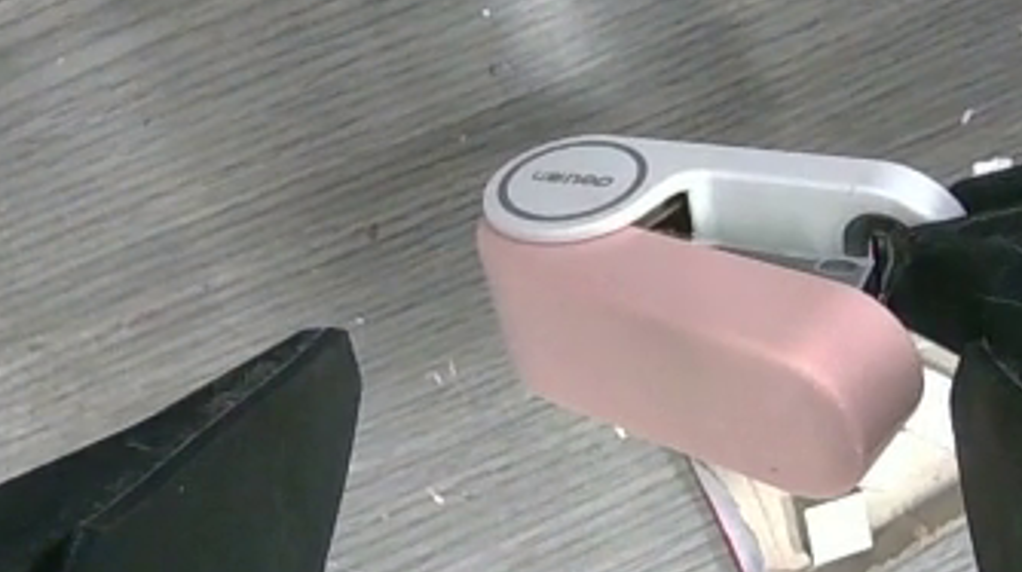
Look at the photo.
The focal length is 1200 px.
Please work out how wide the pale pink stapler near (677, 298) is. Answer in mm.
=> Approximately 41 mm
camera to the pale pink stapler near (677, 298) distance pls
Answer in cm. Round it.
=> Approximately 14 cm
